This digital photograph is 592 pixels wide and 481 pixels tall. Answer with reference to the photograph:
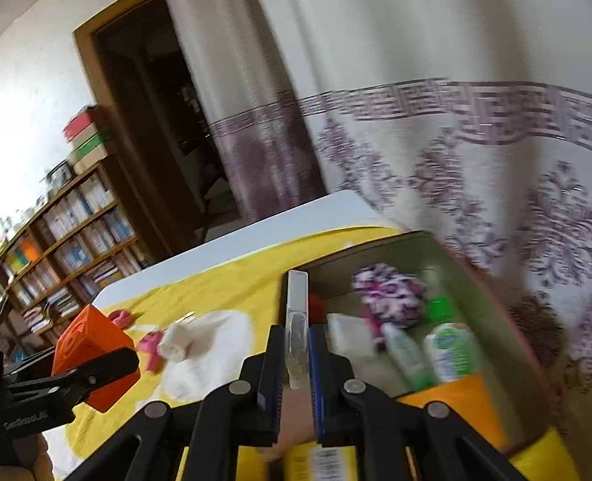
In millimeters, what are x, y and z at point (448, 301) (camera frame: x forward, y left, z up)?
(225, -143, -55)

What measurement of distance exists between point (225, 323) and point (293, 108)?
58.3 cm

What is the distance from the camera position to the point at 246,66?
24.16 inches

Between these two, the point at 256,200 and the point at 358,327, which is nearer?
the point at 358,327

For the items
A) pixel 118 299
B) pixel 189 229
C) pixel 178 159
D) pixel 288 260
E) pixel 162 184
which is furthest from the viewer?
pixel 178 159

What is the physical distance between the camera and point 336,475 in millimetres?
106

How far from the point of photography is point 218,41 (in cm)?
58.3

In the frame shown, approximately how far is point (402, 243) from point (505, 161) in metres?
0.152

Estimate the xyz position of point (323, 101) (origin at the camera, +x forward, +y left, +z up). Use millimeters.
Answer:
(606, -67, 340)

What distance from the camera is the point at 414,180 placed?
365 mm

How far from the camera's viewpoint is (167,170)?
209.3cm

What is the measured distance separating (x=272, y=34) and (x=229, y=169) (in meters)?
0.429

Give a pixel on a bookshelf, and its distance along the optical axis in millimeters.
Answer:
(67, 244), 1392 millimeters

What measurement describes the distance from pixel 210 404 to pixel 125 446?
0.029m

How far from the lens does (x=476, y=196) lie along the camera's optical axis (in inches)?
7.65

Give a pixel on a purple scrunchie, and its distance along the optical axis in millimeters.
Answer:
(390, 291), 241 millimeters

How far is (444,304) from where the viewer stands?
0.732 ft

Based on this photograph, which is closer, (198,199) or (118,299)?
(118,299)

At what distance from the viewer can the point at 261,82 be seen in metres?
0.630
